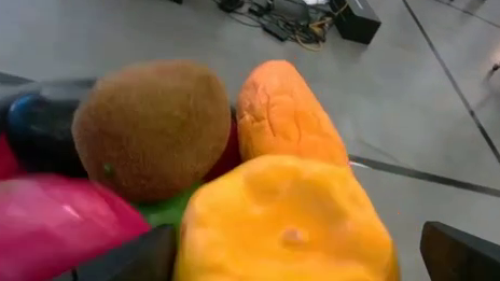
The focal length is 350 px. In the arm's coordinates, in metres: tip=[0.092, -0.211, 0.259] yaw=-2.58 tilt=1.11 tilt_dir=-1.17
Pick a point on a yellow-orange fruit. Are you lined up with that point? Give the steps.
Yellow-orange fruit: at (287, 264)
Going straight down, the gripper lands at: (309, 240)
Gap right in the image ≈ -0.008 m
Gap up in the image ≈ -0.010 m
Image right, in the arm's axes = (cos(yaw), sin(yaw)) = (cos(-2.58), sin(-2.58)) = (-0.846, -0.533)
Image up, in the arm's axes = (-sin(yaw), cos(yaw)) = (0.533, -0.846)
Move = gap right * image right + gap up * image up = -0.008 * (-0.846, -0.533) + (-0.010) * (0.533, -0.846) = (0.001, 0.013) m
New position = tip + move = (0.092, -0.211) + (0.001, 0.013) = (0.093, -0.198) m
Length of the move = sqrt(0.001^2 + 0.013^2) = 0.013 m
Lined up (within 0.02 m)? 0.013 < 0.02, so yes
